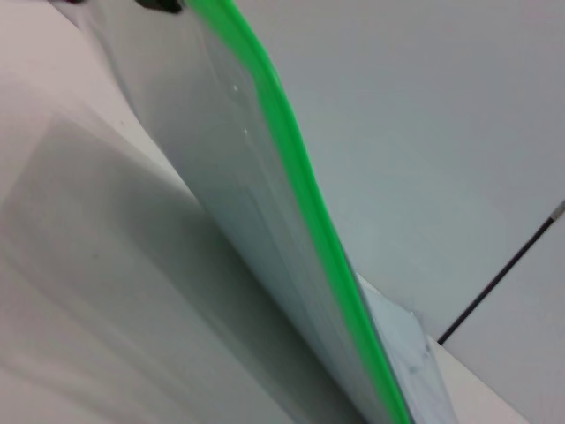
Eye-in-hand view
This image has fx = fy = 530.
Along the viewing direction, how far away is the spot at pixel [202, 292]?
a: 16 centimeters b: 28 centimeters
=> b
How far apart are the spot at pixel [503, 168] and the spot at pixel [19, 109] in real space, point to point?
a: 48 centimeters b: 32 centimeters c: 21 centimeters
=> b
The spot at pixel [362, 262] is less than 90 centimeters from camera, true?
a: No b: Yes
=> b
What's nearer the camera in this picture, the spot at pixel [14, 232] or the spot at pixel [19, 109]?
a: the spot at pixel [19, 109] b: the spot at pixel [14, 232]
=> b
